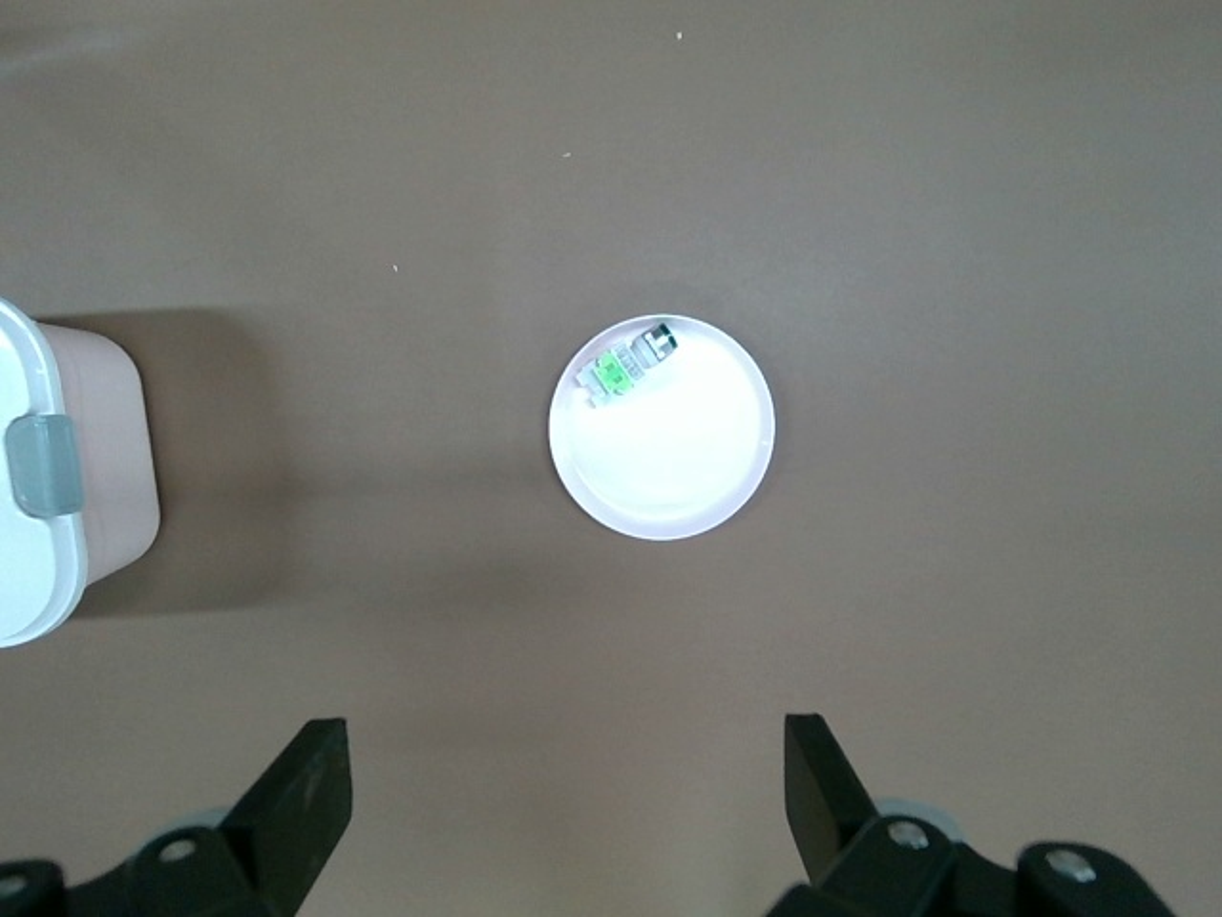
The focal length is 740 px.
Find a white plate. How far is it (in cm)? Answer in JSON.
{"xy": [669, 459], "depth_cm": 62.4}
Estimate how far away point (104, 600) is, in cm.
64.3
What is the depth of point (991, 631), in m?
0.644
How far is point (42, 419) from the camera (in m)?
0.467
